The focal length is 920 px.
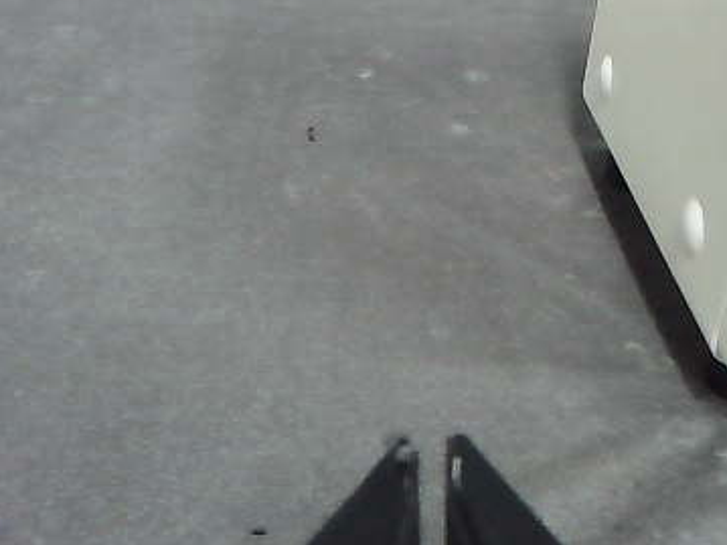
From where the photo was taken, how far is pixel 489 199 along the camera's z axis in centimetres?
41.3

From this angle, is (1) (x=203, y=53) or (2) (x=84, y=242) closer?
(2) (x=84, y=242)

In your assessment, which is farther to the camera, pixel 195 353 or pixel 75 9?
pixel 75 9

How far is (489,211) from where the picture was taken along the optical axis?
402 millimetres

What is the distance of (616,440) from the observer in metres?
0.289

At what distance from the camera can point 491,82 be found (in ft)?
1.705

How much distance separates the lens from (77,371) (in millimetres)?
314

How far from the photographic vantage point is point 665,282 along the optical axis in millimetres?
359

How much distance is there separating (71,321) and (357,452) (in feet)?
0.391

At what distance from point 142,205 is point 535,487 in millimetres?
214

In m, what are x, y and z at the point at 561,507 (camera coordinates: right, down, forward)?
(0.058, 0.069, 0.267)

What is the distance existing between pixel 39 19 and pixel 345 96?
0.695 feet

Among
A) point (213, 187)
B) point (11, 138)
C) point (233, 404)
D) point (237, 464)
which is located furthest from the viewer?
point (11, 138)

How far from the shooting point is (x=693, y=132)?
0.964 ft

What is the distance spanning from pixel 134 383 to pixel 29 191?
0.140m

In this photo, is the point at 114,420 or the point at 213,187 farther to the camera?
the point at 213,187

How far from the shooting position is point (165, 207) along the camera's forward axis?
1.311 ft

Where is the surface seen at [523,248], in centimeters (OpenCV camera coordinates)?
(6.7, -1.0, 38.0)

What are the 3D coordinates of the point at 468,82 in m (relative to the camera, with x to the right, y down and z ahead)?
(0.060, -0.109, 0.519)

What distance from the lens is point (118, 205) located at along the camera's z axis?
0.400 metres

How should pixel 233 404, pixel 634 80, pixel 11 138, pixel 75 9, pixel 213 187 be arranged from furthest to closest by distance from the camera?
pixel 75 9
pixel 11 138
pixel 213 187
pixel 634 80
pixel 233 404

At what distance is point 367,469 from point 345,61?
318mm

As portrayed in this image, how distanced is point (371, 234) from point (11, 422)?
0.515ft
